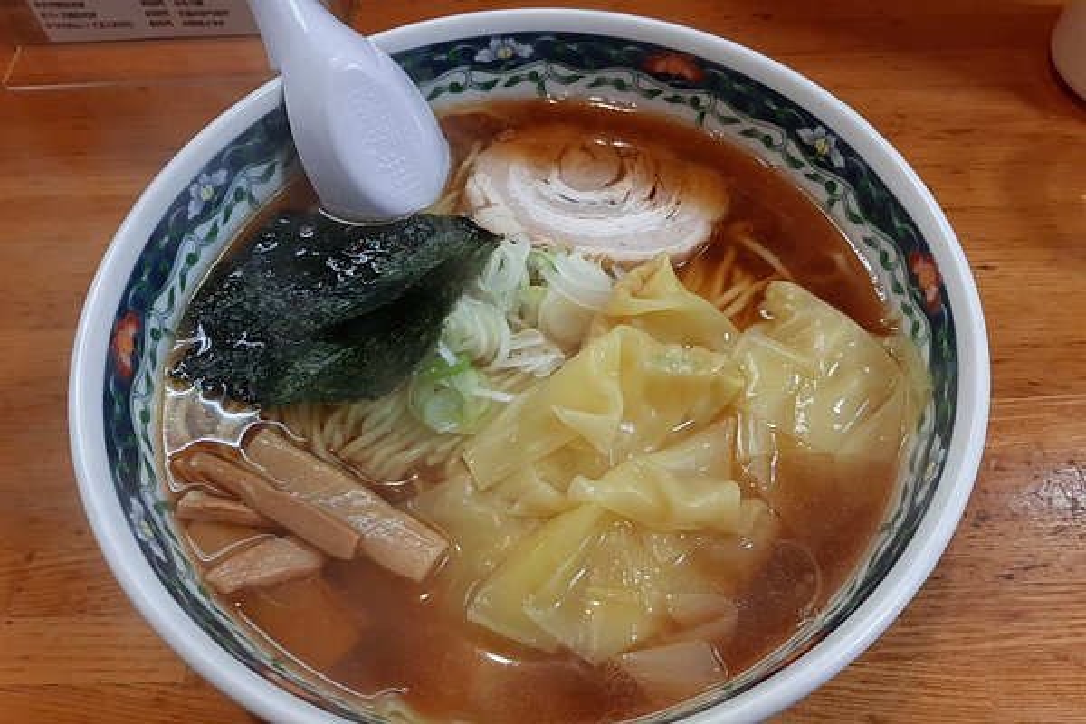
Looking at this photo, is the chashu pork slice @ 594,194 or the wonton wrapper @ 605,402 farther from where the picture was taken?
chashu pork slice
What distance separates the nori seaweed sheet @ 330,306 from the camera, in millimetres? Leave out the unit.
349
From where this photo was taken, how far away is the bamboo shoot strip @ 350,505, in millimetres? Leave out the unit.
338
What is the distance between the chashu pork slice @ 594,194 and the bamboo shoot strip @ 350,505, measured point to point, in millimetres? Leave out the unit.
109
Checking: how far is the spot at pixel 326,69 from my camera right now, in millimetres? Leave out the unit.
359
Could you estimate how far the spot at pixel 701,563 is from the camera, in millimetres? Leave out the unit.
329
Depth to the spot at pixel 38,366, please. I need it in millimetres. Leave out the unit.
382
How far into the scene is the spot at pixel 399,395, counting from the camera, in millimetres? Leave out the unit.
350
